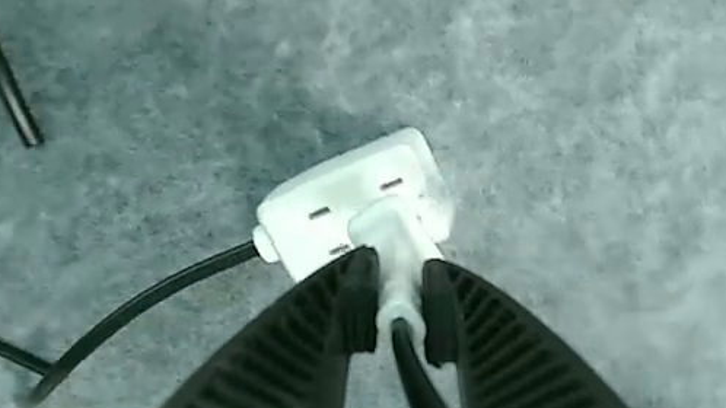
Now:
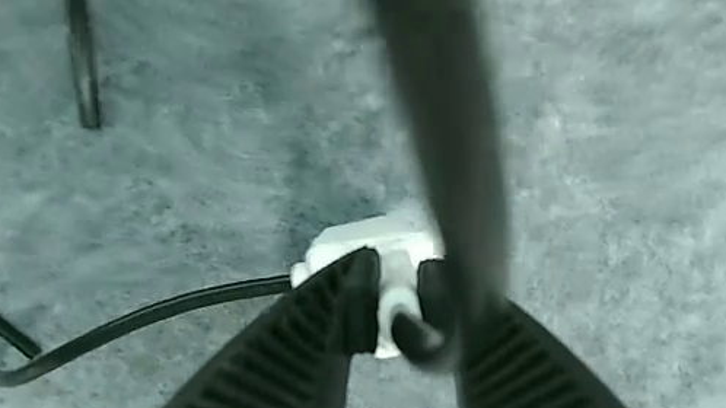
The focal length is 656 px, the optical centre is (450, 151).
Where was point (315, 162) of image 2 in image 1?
[251, 124]
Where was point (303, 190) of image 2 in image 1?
[248, 154]
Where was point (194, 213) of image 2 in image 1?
[153, 203]
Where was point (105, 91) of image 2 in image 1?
[37, 106]
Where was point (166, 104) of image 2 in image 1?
[96, 103]
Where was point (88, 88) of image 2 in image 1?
[18, 107]
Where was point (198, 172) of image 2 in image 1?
[146, 163]
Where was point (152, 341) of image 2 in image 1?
[157, 333]
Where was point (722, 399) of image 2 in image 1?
[712, 263]
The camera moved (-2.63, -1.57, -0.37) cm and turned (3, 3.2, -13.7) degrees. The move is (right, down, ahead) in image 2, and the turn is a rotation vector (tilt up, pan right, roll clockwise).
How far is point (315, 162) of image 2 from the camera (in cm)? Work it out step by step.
Same point in image 1: (251, 124)
Lens distortion: small
Without the rotation = (251, 124) rotated by (-3, -3.2, 13.7) degrees = (219, 106)
Disparity in x = 219 - 315 = -96 px
Pixels from centre = 219 - 450 = -231 px
Depth = (focal length · move right - pixels from centre · move ahead) / disparity = (656 · (-2.63) - (-231) · (-0.37)) / (-96) = (-1725.28 - 85.47) / (-96) = -1810.75 / (-96) = 18.9 cm
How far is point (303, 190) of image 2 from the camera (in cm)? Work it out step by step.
Same point in image 1: (248, 154)
Lens distortion: small
Without the rotation = (248, 154) rotated by (-3, -3.2, 13.7) degrees = (209, 135)
Disparity in x = 209 - 303 = -94 px
Pixels from centre = 209 - 450 = -241 px
Depth = (focal length · move right - pixels from centre · move ahead) / disparity = (656 · (-2.63) - (-241) · (-0.37)) / (-94) = (-1725.28 - 89.17) / (-94) = -1814.45 / (-94) = 19.3 cm
